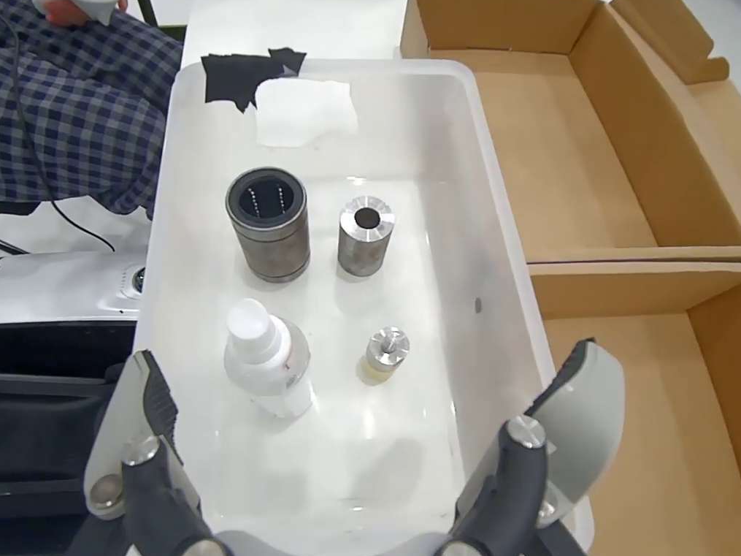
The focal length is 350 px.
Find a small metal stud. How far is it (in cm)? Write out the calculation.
Location: (385, 352)
Opposite edges: (370, 339), (403, 360)
Size in pixels = sqrt((403 - 370)^2 + (360 - 339)^2) = 39 px
True size: about 2.4 cm
Depth = focal length * true size / size in pixels = 350 * 2.4 / 39 = 21.5 cm
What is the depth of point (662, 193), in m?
0.293
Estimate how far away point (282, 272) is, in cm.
26.4
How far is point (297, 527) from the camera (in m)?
0.226
